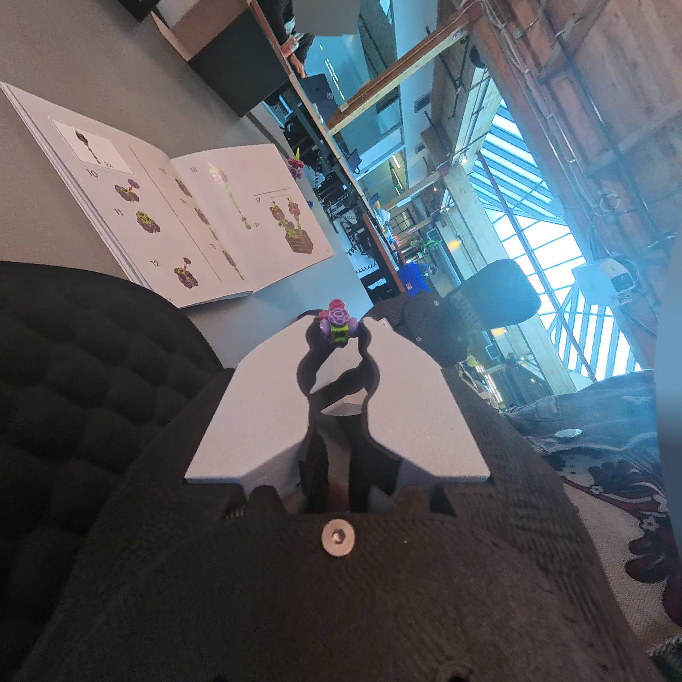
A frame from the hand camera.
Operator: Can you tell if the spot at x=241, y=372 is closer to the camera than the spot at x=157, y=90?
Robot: Yes
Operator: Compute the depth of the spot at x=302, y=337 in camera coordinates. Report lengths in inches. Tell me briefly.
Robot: It's roughly 4.3 inches from the lens.
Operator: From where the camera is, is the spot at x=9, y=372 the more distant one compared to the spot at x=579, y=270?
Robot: No
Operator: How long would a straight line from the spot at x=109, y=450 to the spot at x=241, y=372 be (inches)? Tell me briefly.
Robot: Best guess: 1.7 inches.
